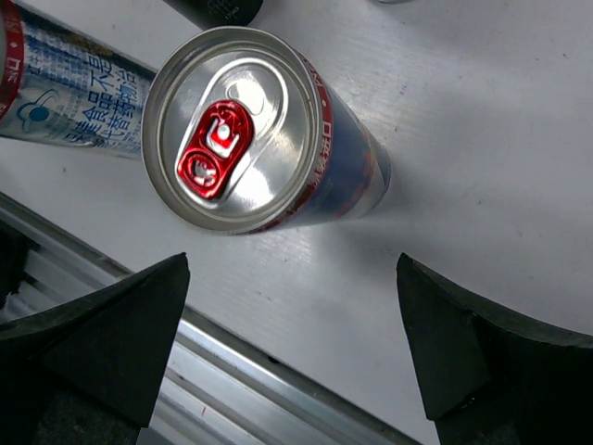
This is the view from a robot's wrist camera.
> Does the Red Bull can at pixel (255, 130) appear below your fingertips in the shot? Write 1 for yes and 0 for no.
0
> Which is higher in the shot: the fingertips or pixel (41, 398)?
the fingertips
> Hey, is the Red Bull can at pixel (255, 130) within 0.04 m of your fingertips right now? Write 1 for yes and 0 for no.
0
